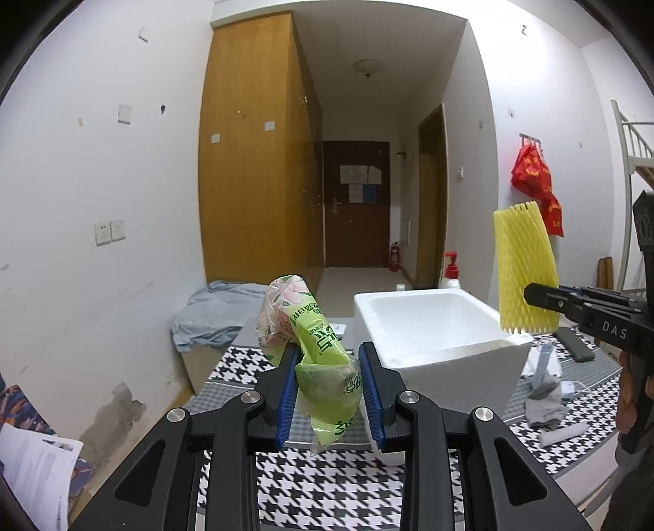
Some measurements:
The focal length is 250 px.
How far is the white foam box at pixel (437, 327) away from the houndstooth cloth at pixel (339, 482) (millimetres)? roughly 258 millimetres
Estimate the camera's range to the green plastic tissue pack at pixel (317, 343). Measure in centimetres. roughly 10.9 centimetres
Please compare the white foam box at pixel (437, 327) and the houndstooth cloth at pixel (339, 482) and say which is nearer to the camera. the houndstooth cloth
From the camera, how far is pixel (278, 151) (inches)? roughly 50.8 inches
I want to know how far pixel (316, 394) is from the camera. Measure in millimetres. roughly 100 millimetres
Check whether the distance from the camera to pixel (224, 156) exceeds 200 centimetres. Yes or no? no
